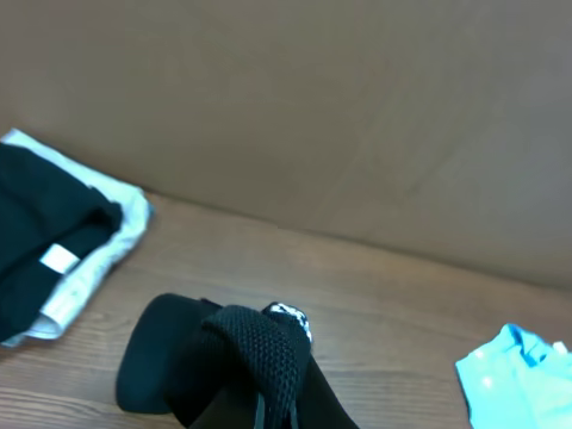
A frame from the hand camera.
(1) In this picture, how far from the camera is the point at (92, 98)? Answer in cm. Answer in a sentence.
Solution: I'd estimate 57.0 cm.
(2) depth of the point at (318, 192)
Answer in cm. Tell me briefly.
Solution: Around 70.4 cm.
(3) From where the camera stands, is the point at (415, 333) or the point at (162, 99) closer? Answer in a sentence.
Solution: The point at (162, 99) is the nearer one.
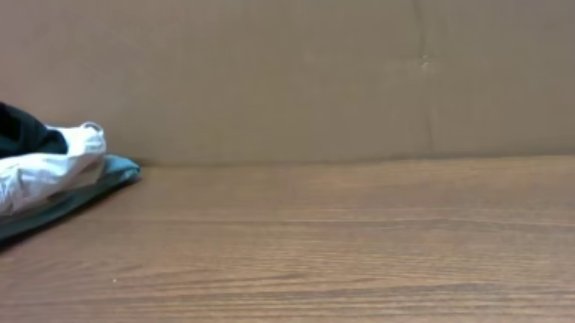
(4) In this picture, how far from the camera is the point at (213, 51)? Answer in cm. Answer in a sentence.
Solution: I'd estimate 67.5 cm.
(5) depth of the point at (159, 147)
Answer in cm. Tell me briefly.
Solution: Around 80.1 cm.
(6) From where the camera stands, is the point at (44, 204) or the point at (569, 17) closer? Answer in a sentence.
Solution: The point at (569, 17) is the nearer one.
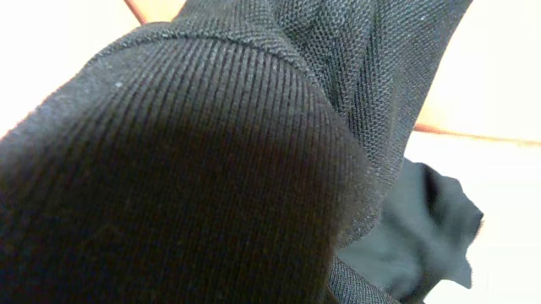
(7) In this picture, how far from the camera is the point at (435, 89)? Answer in cm. Answer in a sentence.
Solution: I'd estimate 35.8 cm.
(8) depth of the point at (494, 68)
Answer in cm. Tell me briefly.
Solution: Around 30.4 cm.
(9) From where the camera stands, is the point at (516, 84) or the point at (24, 38) closer? Answer in a sentence.
Solution: The point at (24, 38) is the nearer one.
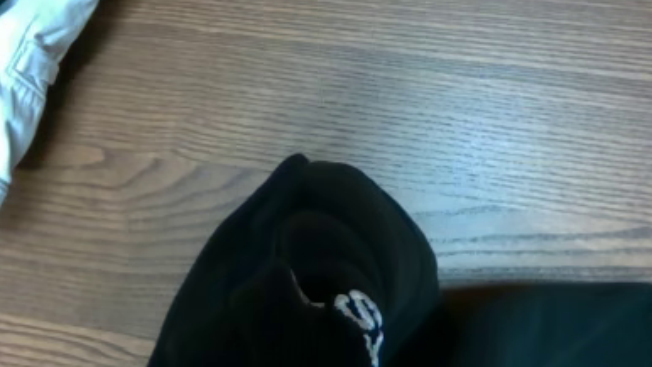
(10) In this picture, how far from the camera is the point at (639, 303)? Answer in cm. Answer in a sentence.
Solution: I'd estimate 33.5 cm.
(11) depth of the point at (225, 136)
Answer in cm. Tell me briefly.
Solution: Around 37.1 cm.
